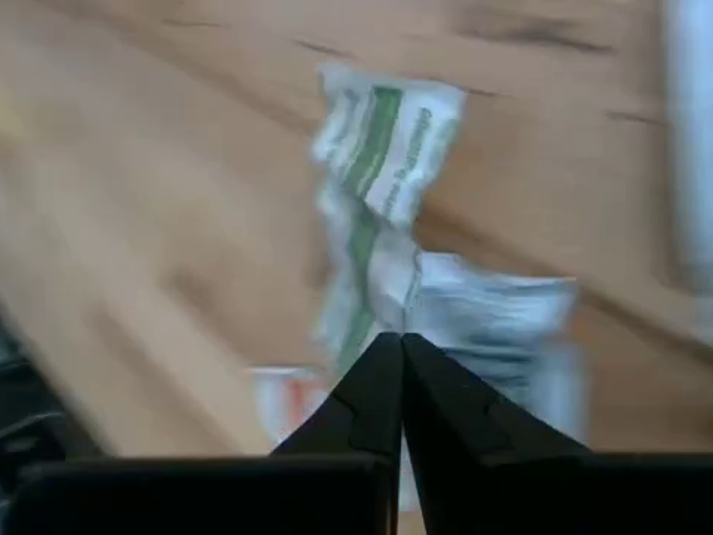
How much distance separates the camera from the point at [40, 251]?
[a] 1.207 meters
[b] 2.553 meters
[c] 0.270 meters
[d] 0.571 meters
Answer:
c
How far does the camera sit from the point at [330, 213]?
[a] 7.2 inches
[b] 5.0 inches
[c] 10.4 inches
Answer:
b
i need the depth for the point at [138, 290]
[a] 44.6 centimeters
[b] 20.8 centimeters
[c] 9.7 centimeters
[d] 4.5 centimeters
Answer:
b
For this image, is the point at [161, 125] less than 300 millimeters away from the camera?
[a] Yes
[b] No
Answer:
a
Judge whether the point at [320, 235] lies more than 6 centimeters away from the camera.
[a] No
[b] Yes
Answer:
b
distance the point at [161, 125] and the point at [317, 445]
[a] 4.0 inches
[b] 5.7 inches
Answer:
b
